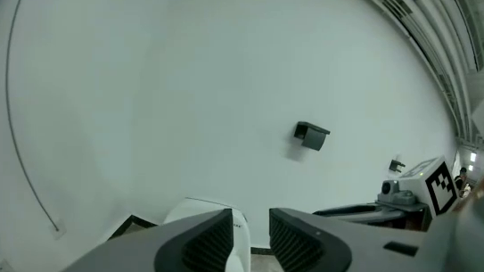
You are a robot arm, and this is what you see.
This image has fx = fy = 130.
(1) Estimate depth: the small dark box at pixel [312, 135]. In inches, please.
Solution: That's 28.0 inches.
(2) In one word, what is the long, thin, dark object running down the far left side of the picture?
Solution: Cable
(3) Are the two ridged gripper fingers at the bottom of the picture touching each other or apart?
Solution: The two gripper fingers are apart.
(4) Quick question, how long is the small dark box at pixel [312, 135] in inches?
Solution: Maybe 7.2 inches.
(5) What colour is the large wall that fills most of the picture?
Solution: The wall is white.
